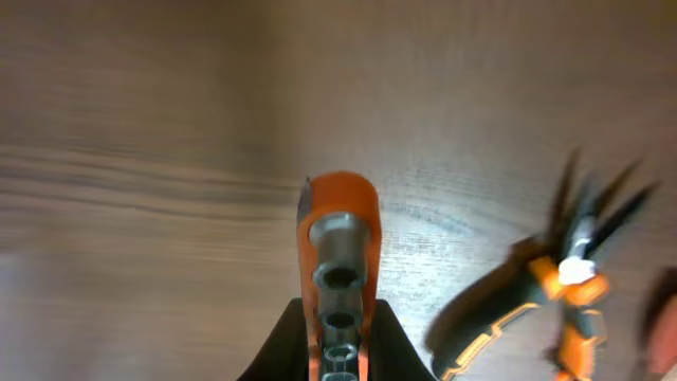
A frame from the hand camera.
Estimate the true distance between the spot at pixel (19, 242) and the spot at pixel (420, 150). approximately 220 mm
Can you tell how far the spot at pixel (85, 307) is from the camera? approximately 206 mm
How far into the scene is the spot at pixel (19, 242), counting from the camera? approximately 185 mm
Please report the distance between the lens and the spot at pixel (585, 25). approximately 150 mm
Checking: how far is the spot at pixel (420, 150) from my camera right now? approximately 172 mm
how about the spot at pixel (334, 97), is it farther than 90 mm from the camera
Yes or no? yes
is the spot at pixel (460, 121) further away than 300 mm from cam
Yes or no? no
